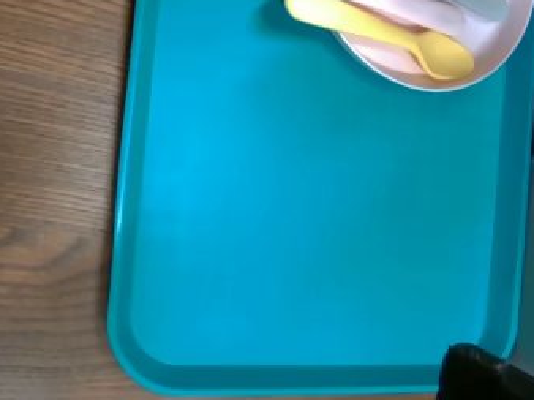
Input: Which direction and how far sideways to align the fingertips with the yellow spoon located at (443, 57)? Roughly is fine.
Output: 0.17 m right
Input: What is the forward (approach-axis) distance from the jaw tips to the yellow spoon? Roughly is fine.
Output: about 0.28 m
